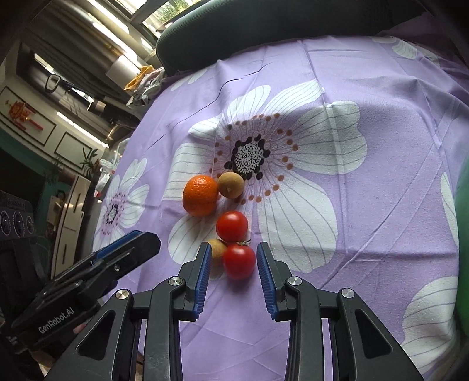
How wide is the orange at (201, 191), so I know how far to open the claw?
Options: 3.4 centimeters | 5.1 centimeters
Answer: 3.4 centimeters
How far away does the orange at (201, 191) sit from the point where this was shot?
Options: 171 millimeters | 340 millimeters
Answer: 171 millimeters
